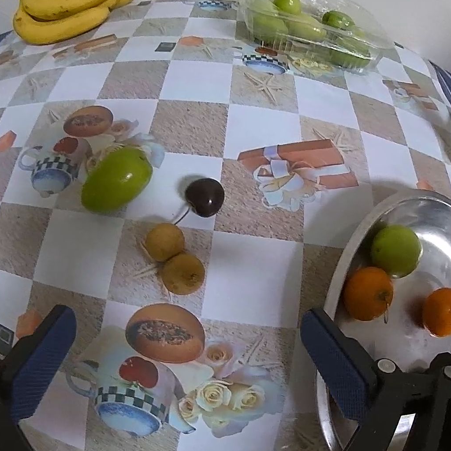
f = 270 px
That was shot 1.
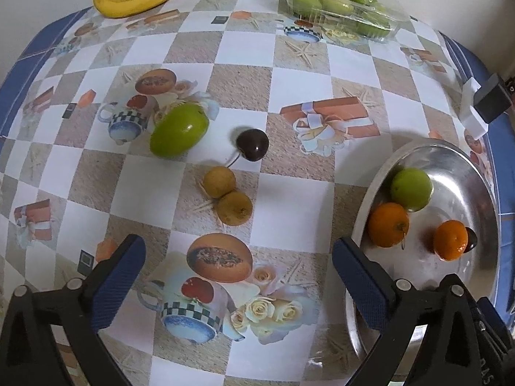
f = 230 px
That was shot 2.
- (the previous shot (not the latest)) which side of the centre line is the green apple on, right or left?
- Right
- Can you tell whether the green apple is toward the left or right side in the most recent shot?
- Right
